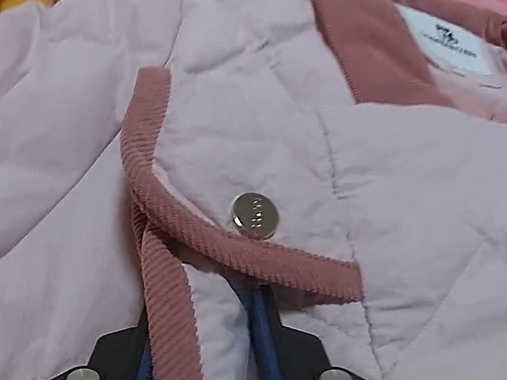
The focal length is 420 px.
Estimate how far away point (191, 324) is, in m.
0.098
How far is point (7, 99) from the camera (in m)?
0.154
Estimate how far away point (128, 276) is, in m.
0.134
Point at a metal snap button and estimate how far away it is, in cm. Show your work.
Location: (255, 214)
Edges: (231, 206), (277, 224)
Apparent span = √((277 - 231)² + (224 - 206)²) = 49 px
Physical span ≈ 1.5 cm
Depth = focal length · physical span / apparent span = 420 · 1.5 / 49 = 12.9 cm
